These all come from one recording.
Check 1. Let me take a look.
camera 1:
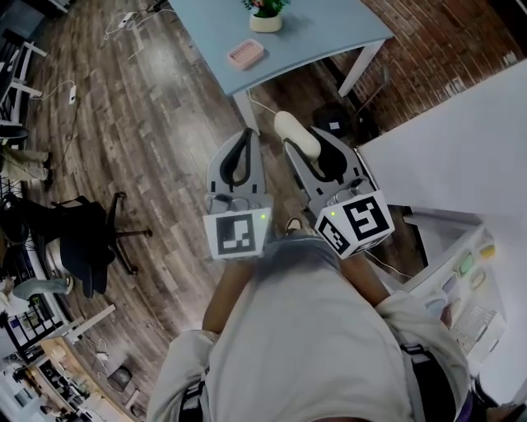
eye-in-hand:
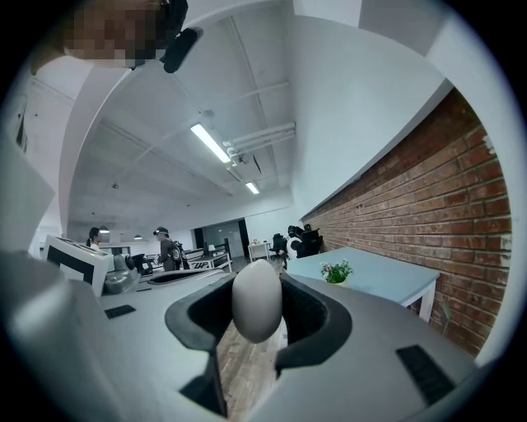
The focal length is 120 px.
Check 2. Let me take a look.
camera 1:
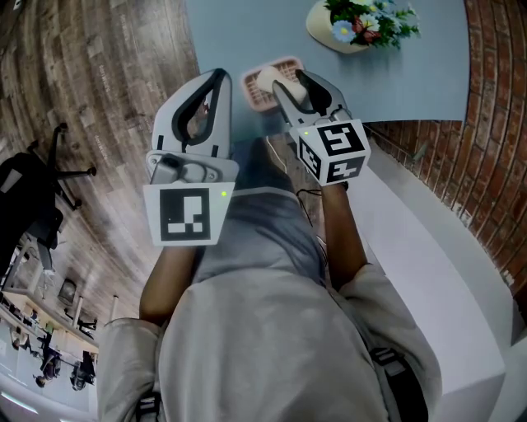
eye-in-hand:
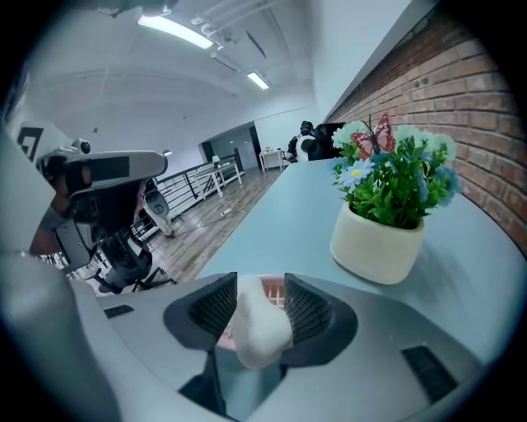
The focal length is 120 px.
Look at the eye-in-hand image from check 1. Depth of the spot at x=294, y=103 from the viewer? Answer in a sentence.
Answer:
Looking through the camera, the spot at x=294, y=103 is about 4.8 feet away.
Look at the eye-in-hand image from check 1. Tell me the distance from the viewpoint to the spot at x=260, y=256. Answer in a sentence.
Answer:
The camera depth at the spot at x=260, y=256 is 18.1 feet.
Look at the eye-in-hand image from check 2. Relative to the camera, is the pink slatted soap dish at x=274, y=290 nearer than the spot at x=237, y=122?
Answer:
yes
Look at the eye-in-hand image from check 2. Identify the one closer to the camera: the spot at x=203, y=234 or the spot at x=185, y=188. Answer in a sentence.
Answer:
Of the spot at x=185, y=188 and the spot at x=203, y=234, the one nearer the lens is the spot at x=203, y=234.
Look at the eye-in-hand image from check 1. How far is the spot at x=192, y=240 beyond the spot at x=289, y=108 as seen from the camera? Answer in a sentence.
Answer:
Along the optical axis, the spot at x=192, y=240 is offset behind the spot at x=289, y=108 by 11.4 feet.
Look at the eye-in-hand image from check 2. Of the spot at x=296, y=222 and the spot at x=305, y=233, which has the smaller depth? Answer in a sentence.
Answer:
Looking at the spot at x=296, y=222 and the spot at x=305, y=233, the camera sits closer to the spot at x=305, y=233.
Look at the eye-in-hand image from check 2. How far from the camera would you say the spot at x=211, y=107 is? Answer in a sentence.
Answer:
In camera coordinates, the spot at x=211, y=107 has a depth of 12.8 feet.
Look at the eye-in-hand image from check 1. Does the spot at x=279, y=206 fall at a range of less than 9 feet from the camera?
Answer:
no
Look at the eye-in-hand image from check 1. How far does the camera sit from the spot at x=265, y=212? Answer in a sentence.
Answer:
The spot at x=265, y=212 lies at roughly 19.0 feet from the camera.
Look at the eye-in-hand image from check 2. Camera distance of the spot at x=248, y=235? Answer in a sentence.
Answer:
The spot at x=248, y=235 has a depth from the camera of 0.9 feet.
